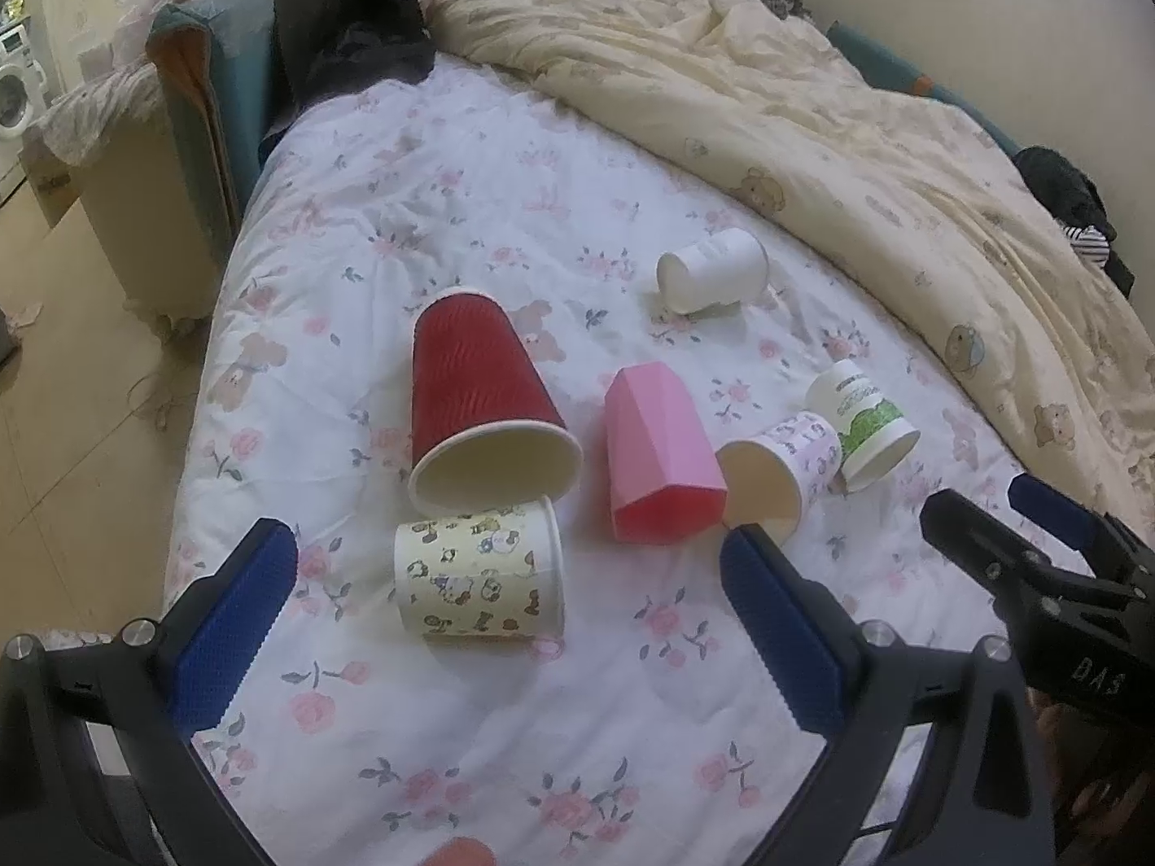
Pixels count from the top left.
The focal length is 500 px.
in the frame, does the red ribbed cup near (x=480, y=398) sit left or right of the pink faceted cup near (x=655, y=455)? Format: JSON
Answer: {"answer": "left"}
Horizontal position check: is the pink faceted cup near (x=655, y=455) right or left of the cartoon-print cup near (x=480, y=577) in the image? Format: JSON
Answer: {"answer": "right"}
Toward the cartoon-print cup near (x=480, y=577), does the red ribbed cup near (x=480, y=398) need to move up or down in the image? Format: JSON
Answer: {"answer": "down"}
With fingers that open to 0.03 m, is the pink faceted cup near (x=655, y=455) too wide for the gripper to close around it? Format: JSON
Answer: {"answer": true}
